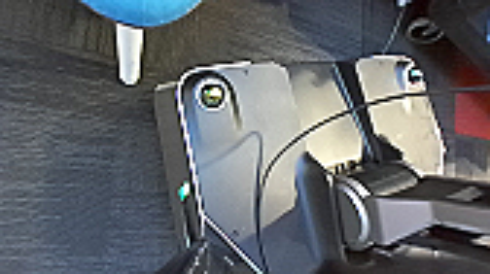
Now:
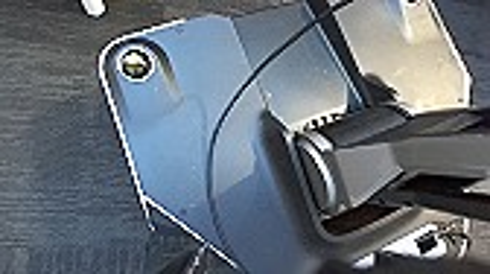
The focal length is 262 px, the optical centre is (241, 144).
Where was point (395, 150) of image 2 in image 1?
[435, 209]
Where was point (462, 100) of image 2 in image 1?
[438, 165]
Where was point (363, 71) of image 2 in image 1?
[377, 131]
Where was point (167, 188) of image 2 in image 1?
[224, 210]
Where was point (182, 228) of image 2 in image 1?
[232, 249]
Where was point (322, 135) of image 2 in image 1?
[358, 182]
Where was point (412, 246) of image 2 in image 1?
out of view
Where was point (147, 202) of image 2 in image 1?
[206, 222]
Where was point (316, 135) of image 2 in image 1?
[352, 181]
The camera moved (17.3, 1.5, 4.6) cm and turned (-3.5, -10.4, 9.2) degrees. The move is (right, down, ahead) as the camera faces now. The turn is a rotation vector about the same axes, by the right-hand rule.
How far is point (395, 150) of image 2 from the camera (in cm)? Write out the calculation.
Same point in image 1: (435, 209)
Lens distortion: small
With the camera's turn undone = (435, 209) rotated by (3.5, 10.4, -9.2) degrees = (527, 161)
Parallax in x = 527 - 395 = 132 px
Pixels from centre = 527 - 241 = 286 px
Depth = (focal length * move right - pixels from centre * move ahead) / parallax = (262 * 17.3 - 286 * 4.6) / 132 = (4532.6 - 1315.6) / 132 = 3217 / 132 = 24.4 cm
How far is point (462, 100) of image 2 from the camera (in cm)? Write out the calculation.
Same point in image 1: (438, 165)
Lens distortion: small
With the camera's turn undone = (438, 165) rotated by (3.5, 10.4, -9.2) degrees = (525, 110)
Parallax in x = 525 - 462 = 63 px
Pixels from centre = 525 - 241 = 284 px
Depth = (focal length * move right - pixels from centre * move ahead) / parallax = (262 * 17.3 - 284 * 4.6) / 63 = (4532.6 - 1306.4) / 63 = 3226.2 / 63 = 51.2 cm
